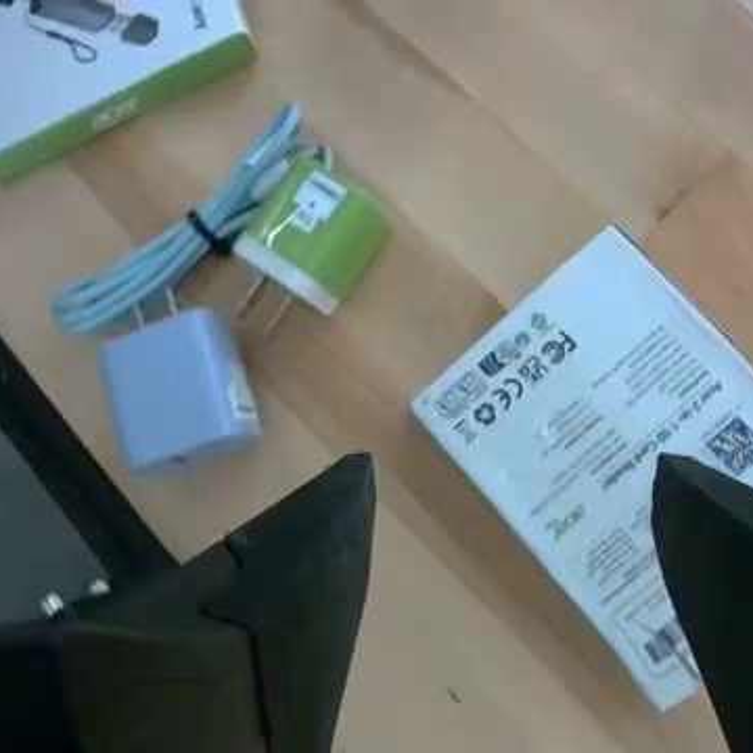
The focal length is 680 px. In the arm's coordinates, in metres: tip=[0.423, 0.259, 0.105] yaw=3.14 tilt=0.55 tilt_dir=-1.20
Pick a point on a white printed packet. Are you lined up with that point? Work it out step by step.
White printed packet: pixel (590, 440)
Spot straight below the gripper: (567, 486)
Gap right in the image ≈ 0.008 m
Gap up in the image ≈ 0.013 m
Image right, in the arm's axes = (cos(yaw), sin(yaw)) = (cos(3.14), sin(3.14)) = (-1.000, 0.002)
Image up, in the arm's axes = (-sin(yaw), cos(yaw)) = (-0.002, -1.000)
Move = gap right × image right + gap up × image up = 0.008 × (-1.000, 0.002) + 0.013 × (-0.002, -1.000) = (-0.008, -0.013) m
Target = tip + move = (0.423, 0.259) + (-0.008, -0.013) = (0.415, 0.246) m
Length of the move = √((-0.008)² + (-0.013)²) = 0.015 m
Lined up (within 0.02 m)? 0.015 < 0.02, so yes
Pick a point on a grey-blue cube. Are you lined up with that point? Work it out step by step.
Grey-blue cube: pixel (180, 398)
Spot straight below the gripper: (567, 486)
Gap right in the image ≈ -0.117 m
Gap up in the image ≈ 0.027 m
Image right, in the arm's axes = (cos(yaw), sin(yaw)) = (cos(3.14), sin(3.14)) = (-1.000, 0.002)
Image up, in the arm's axes = (-sin(yaw), cos(yaw)) = (-0.002, -1.000)
Move = gap right × image right + gap up × image up = -0.117 × (-1.000, 0.002) + 0.027 × (-0.002, -1.000) = (0.117, -0.027) m
Target = tip + move = (0.423, 0.259) + (0.117, -0.027) = (0.540, 0.232) m
Length of the move = √(0.117² + (-0.027)²) = 0.120 m
Lined up (within 0.02 m)? 0.120 ≥ 0.02, so no
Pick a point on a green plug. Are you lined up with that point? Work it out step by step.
Green plug: pixel (308, 220)
Spot straight below the gripper: (567, 486)
Gap right in the image ≈ -0.075 m
Gap up in the image ≈ 0.080 m
Image right, in the arm's axes = (cos(yaw), sin(yaw)) = (cos(3.14), sin(3.14)) = (-1.000, 0.002)
Image up, in the arm's axes = (-sin(yaw), cos(yaw)) = (-0.002, -1.000)
Move = gap right × image right + gap up × image up = -0.075 × (-1.000, 0.002) + 0.080 × (-0.002, -1.000) = (0.075, -0.080) m
Target = tip + move = (0.423, 0.259) + (0.075, -0.080) = (0.498, 0.179) m
Length of the move = √(0.075² + (-0.080)²) = 0.110 m
Lined up (within 0.02 m)? 0.110 ≥ 0.02, so no
